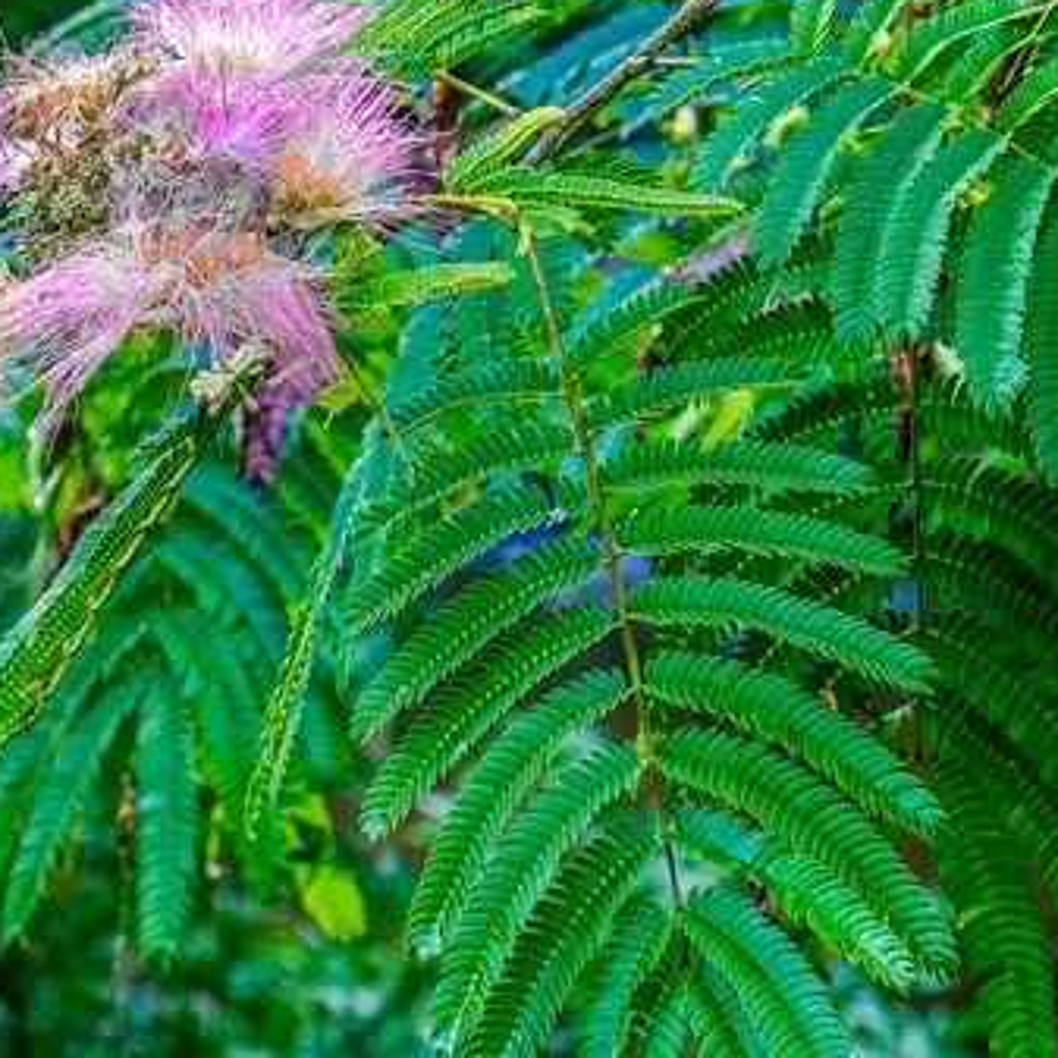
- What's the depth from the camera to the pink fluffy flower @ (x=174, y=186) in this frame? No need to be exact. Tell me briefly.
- That's 692mm.
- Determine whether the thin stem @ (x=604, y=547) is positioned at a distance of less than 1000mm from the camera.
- Yep.
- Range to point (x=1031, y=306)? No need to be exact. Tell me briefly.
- It's roughly 682mm from the lens.
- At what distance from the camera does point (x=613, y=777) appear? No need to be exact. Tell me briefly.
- Approximately 669mm.
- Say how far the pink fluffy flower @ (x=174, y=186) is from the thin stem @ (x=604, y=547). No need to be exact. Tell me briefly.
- Looks like 136mm.
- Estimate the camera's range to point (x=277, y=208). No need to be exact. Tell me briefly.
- Looks like 700mm.
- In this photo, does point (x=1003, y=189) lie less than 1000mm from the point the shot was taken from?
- Yep.
